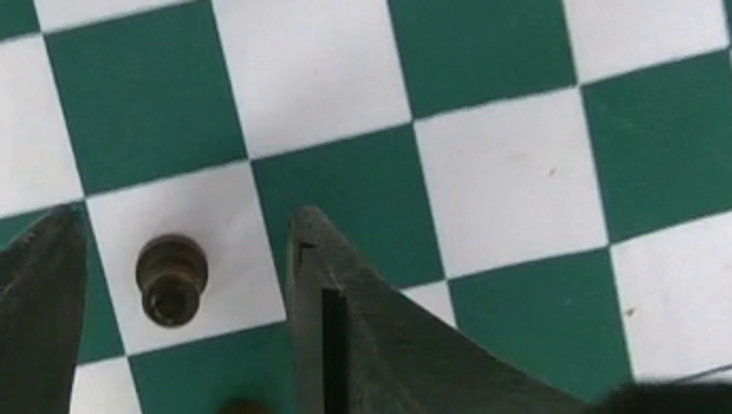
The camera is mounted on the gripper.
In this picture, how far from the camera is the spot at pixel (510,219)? 21.5 cm
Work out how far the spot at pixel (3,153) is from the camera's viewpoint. 19.0 cm
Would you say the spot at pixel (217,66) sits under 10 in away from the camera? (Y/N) Y
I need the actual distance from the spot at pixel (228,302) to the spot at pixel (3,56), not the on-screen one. 7.4 cm
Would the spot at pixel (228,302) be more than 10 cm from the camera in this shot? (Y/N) Y
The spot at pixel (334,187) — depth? 20.5 cm
